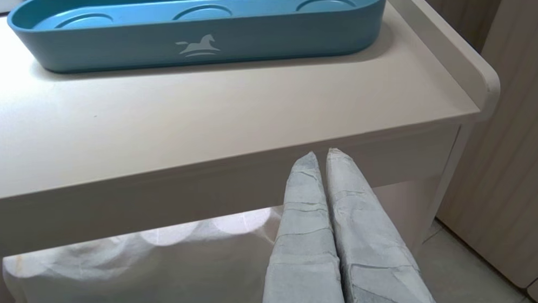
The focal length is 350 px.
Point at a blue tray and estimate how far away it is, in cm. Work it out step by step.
Location: (97, 27)
Opposite edges: (16, 33), (383, 8)
Size in pixels = sqrt((383 - 16)^2 + (33 - 8)^2) = 368 px
Physical size: about 39.4 cm
Distance from the camera = focal length * physical size / size in pixels = 350 * 39.4 / 368 = 37.5 cm
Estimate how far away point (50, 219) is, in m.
0.327
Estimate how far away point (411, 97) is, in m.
0.336
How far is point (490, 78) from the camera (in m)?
0.308
